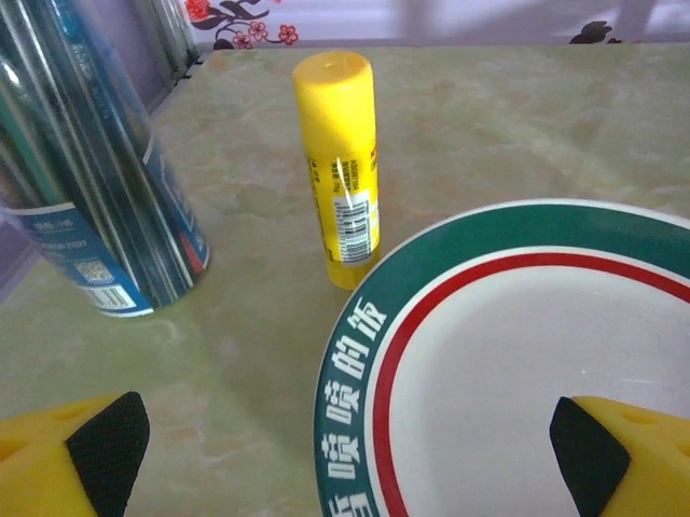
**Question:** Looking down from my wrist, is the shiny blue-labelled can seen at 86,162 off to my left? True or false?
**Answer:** True.

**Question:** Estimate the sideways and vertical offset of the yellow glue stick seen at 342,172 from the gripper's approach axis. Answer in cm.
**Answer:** Left: 0.4 cm / up: 2.5 cm.

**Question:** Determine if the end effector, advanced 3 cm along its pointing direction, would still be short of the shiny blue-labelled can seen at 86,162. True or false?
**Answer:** True.

